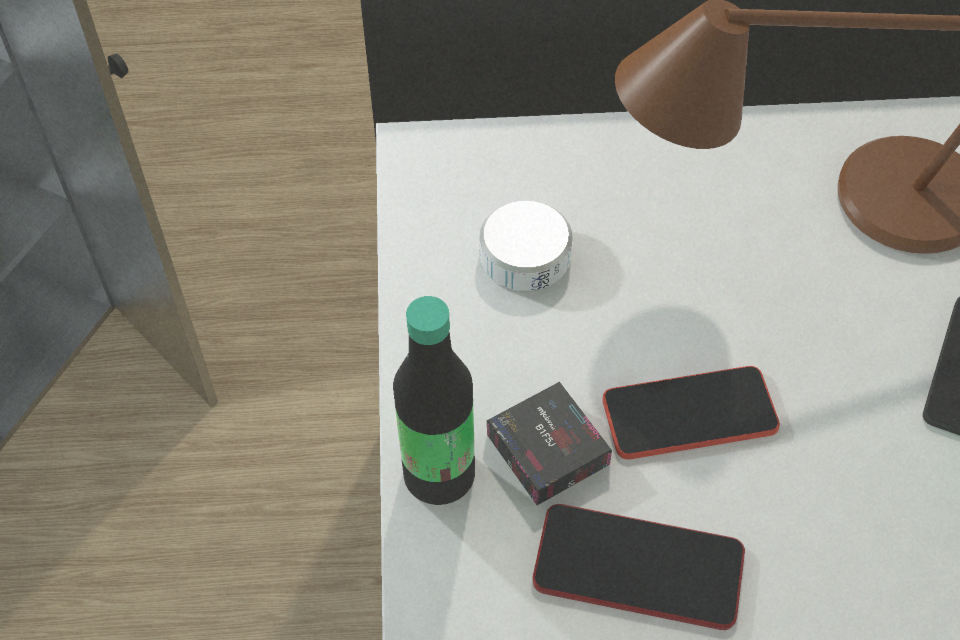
direct distance the box at 548,443–the phone at 640,566 (cm): 12.5
nearer the camera, the surface at 483,20 or the phone at 640,566: phone at 640,566
shallower of the surface at 11,314 and the can at 525,245: can at 525,245
the box at 548,443 z distance from camera (cm): 109.4
the can at 525,245 to the surface at 651,555 dist (cm): 30.8
depth order the surface at 288,405 vs the surface at 572,562 - farther: surface at 288,405
sensor-to-surface at 433,467 distance (cm): 103.9
